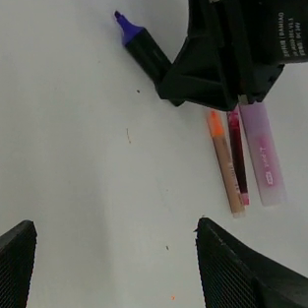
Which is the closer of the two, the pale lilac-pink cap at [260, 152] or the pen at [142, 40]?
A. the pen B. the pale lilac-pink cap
A.
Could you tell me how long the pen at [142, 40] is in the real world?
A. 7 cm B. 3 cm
A.
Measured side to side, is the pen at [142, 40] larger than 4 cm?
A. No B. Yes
A.
